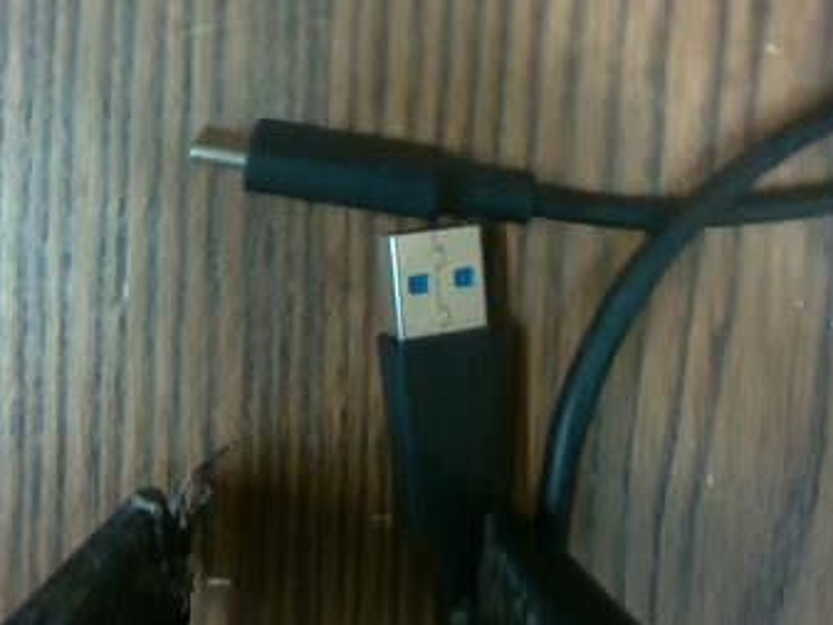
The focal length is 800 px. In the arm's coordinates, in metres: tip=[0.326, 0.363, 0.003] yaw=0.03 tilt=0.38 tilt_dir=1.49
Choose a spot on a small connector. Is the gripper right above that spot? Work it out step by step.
Small connector: pixel (433, 260)
Spot straight below the gripper: (336, 503)
Offset right in the image ≈ 0.011 m
Offset up in the image ≈ 0.033 m
Image right, in the arm's axes = (cos(yaw), sin(yaw)) = (cos(0.03), sin(0.03)) = (1.000, 0.030)
Image up, in the arm's axes = (-sin(yaw), cos(yaw)) = (-0.030, 1.000)
Move = offset right · image right + offset up · image up = 0.011 · (1.000, 0.030) + 0.033 · (-0.030, 1.000) = (0.010, 0.033) m
Target = tip + move = (0.326, 0.363) + (0.010, 0.033) = (0.336, 0.396) m
Length of the move = √(0.010² + 0.033²) = 0.034 m
Lined up (within 0.02 m)? 0.034 ≥ 0.02, so no
